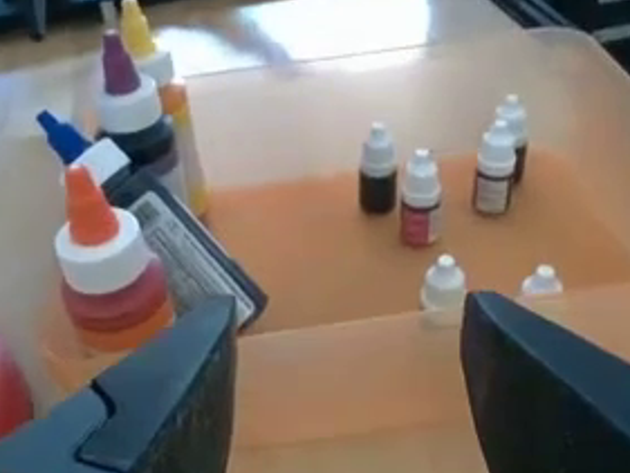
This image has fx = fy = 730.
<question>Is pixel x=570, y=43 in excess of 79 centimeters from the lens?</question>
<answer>no</answer>
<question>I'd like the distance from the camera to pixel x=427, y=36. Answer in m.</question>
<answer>Looks like 0.537 meters.</answer>
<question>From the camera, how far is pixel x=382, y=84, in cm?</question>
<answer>Roughly 38.3 centimeters.</answer>
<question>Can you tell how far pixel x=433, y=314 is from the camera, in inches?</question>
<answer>Looks like 9.2 inches.</answer>
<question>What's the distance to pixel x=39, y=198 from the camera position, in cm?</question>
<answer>The camera is 41.1 centimeters from pixel x=39, y=198.</answer>
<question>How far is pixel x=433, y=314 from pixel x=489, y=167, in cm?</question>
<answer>Roughly 14.0 centimeters in a straight line.</answer>
